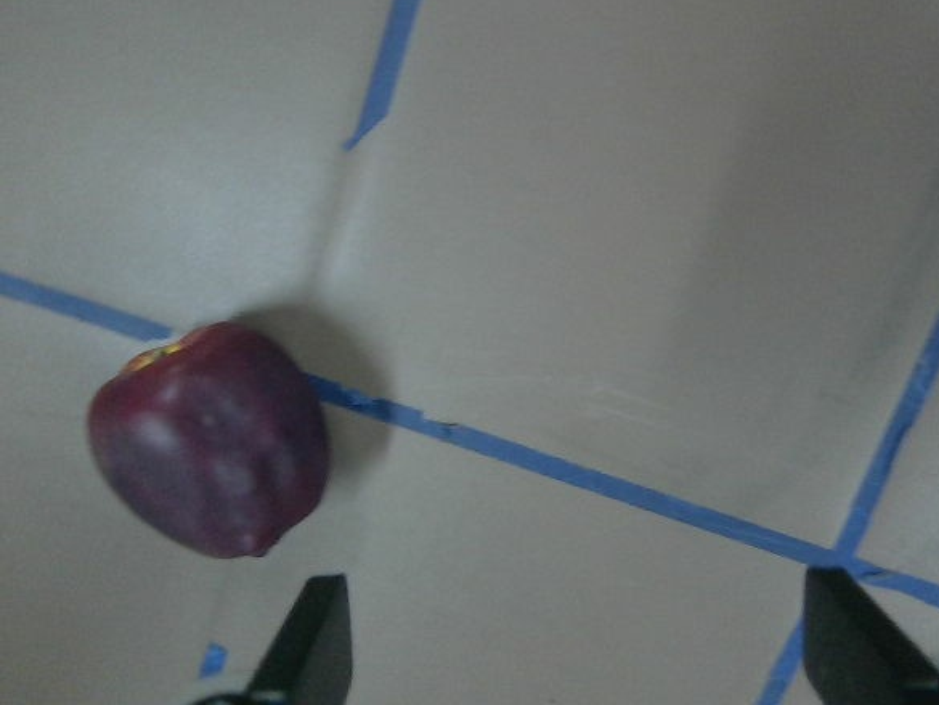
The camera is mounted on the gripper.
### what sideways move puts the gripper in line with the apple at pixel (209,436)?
left by 4.7 inches

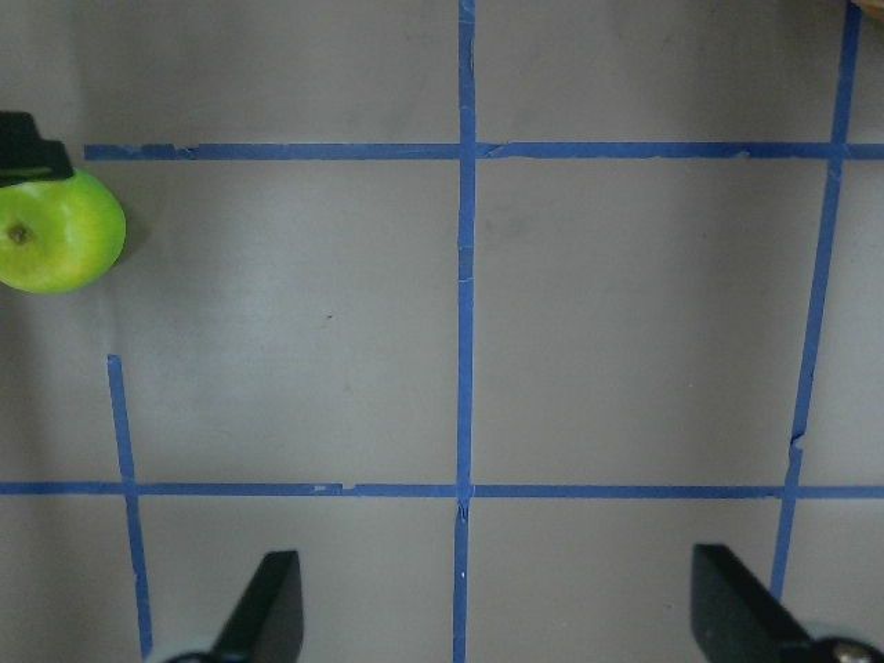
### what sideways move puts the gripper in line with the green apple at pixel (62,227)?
left by 9.1 inches

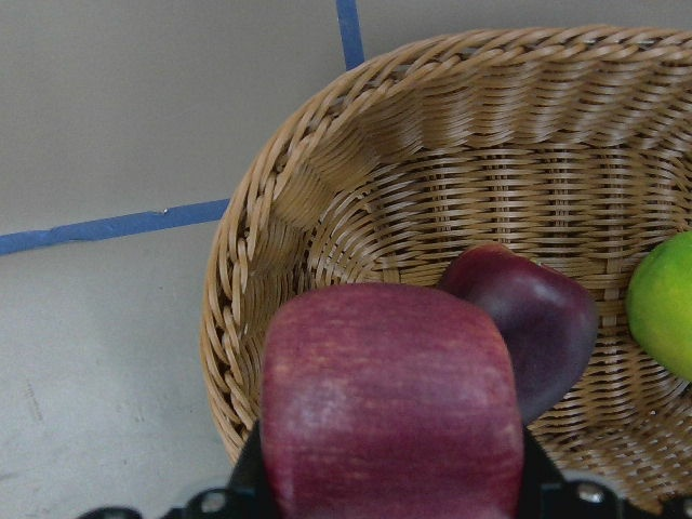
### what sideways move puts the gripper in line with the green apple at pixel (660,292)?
right by 5.5 inches

